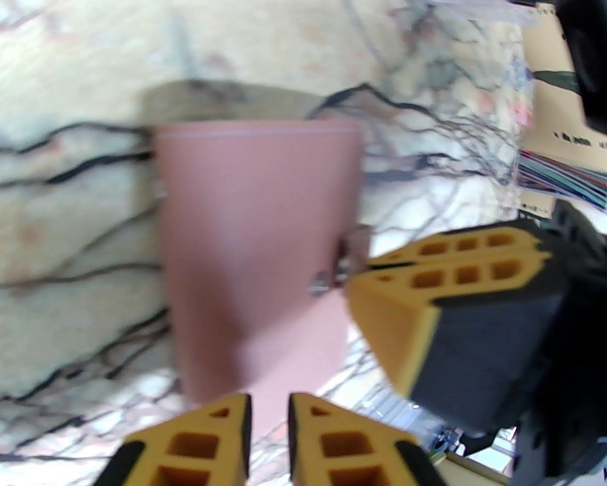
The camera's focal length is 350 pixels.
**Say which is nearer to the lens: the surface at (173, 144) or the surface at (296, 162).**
surface at (173, 144)

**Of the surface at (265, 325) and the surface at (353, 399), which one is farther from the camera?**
surface at (353, 399)

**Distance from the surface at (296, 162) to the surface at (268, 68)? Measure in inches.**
1.3

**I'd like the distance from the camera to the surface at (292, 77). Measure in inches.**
4.2

